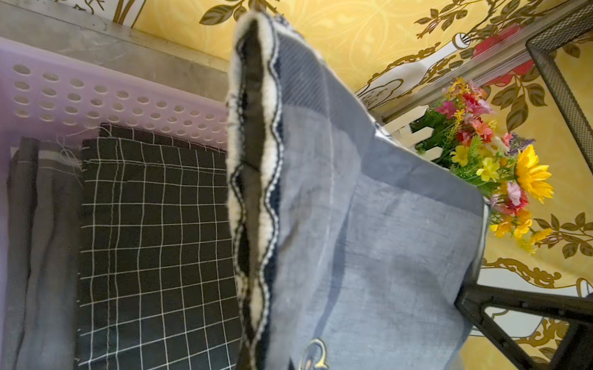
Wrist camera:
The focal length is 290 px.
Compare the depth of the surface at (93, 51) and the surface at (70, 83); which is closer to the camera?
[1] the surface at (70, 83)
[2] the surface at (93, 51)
1
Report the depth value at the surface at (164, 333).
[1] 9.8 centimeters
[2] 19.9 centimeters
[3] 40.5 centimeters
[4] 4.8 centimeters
2
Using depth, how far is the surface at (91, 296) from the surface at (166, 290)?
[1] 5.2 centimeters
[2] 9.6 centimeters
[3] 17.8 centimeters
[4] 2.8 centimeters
1
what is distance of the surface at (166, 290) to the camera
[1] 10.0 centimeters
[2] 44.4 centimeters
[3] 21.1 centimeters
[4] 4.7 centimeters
3
